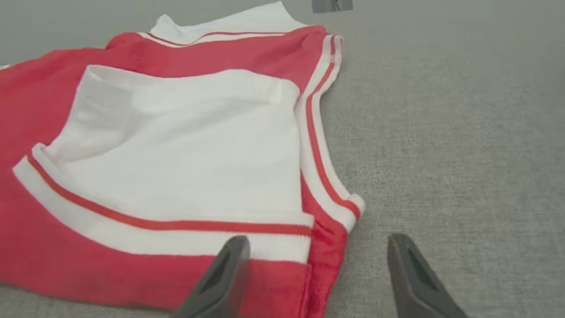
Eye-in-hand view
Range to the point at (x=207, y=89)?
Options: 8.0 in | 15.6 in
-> 8.0 in
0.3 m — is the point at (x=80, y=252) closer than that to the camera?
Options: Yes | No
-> Yes
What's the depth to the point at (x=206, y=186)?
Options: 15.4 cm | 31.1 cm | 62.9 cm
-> 15.4 cm
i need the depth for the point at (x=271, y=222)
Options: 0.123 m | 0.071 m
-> 0.123 m
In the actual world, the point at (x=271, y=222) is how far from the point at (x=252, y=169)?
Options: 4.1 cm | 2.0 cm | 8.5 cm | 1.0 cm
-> 4.1 cm
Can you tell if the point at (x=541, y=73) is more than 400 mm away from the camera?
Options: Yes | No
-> No
